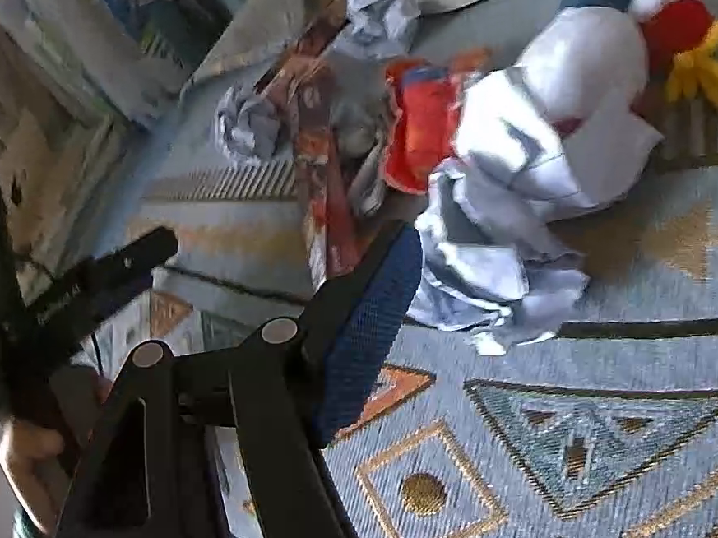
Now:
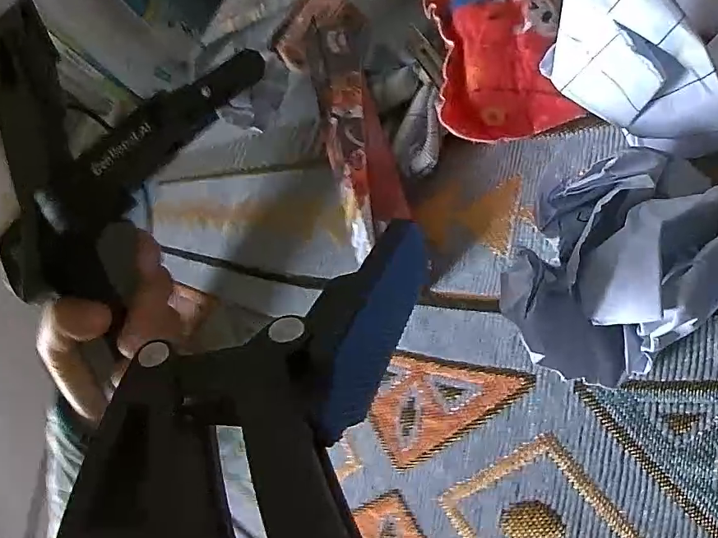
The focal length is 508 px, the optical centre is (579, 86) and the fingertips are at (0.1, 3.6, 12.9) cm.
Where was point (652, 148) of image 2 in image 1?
[526, 207]
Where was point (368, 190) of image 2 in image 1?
[325, 223]
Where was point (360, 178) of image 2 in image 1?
[320, 213]
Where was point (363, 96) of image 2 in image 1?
[329, 147]
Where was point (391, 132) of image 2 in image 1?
[348, 178]
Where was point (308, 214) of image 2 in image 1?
[273, 240]
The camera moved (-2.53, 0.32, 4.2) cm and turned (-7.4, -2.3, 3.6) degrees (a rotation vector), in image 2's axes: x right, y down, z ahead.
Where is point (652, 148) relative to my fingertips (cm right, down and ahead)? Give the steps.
Match in image 1: (526, 207)
Lens distortion: small
With the camera's turn undone = (526, 207) rotated by (7.4, 2.3, -3.6) degrees = (553, 141)
Disparity in x = 553 − 652 = -99 px
Pixels from centre = 553 − 579 = -26 px
Depth = (focal length × move right − pixels from centre × move ahead) / disparity = (508 × (-2.53) − (-26) × 4.2) / (-99) = (-1285.24 − (-109.2)) / (-99) = -1176.04 / (-99) = 11.9 cm
Right of the camera = (x − centre x) × depth / focal length = (652 − 579) × 11.9 / 508 = 1.7 cm
Down from the camera = (y − centre y) × depth / focal length = (148 − 86) × 11.9 / 508 = 1.5 cm
From the fingertips = (right, down, depth) − fingertips = (1.7, 1.5, 11.9) − (0.1, 3.6, 12.9) = (1.6, -2.1, -1.0) cm
Between the fingers? no
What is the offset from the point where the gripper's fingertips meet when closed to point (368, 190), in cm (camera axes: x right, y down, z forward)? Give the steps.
Match in image 1: (325, 223)
Lens distortion: too large to triangulate
Depth by eye ≈ 16.0 cm
Right of the camera ≈ -7.2 cm
Down from the camera ≈ 3.5 cm
From the fingertips = (right, down, depth) − fingertips = (-7.2, 3.5, 16.0) − (0.1, 3.6, 12.9) = (-7.3, -0.1, 3.1) cm
Between the fingers? no
